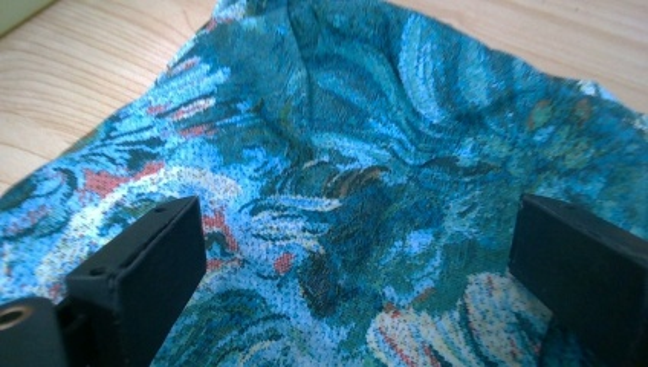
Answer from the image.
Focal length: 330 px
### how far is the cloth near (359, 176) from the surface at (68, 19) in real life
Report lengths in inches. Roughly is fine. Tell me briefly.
Best guess: 8 inches.

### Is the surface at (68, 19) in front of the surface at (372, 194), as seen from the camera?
no

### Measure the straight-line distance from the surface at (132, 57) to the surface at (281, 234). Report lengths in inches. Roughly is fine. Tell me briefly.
Looks like 5 inches.

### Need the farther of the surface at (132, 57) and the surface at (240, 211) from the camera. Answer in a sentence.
The surface at (132, 57) is further.

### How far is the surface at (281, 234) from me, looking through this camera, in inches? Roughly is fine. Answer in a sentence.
Its depth is about 4 inches.

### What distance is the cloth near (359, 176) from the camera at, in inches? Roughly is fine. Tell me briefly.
Depth: 4 inches.

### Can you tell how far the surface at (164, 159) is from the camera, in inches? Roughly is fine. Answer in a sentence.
I'd estimate 4 inches.

